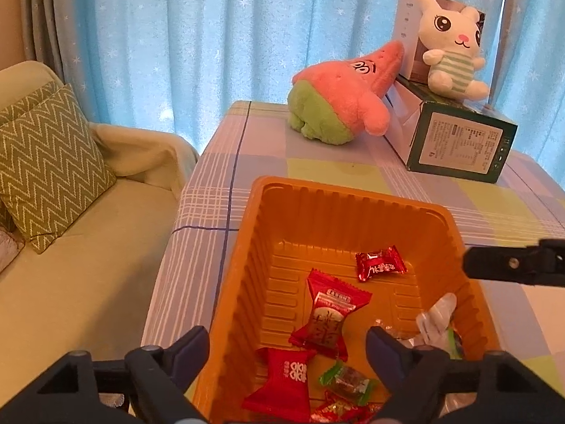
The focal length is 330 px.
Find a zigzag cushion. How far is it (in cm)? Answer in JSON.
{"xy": [43, 163], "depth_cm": 70.5}
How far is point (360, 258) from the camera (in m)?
0.348
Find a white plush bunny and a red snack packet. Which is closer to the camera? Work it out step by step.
White plush bunny: at (450, 36), depth ≈ 40.3 cm
Red snack packet: at (336, 298), depth ≈ 25.4 cm
Comparison: 25.4 < 40.3
Closer: red snack packet
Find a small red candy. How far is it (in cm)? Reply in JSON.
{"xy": [383, 261], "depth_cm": 34.0}
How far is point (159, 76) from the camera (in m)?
0.939
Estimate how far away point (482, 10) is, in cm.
51.4
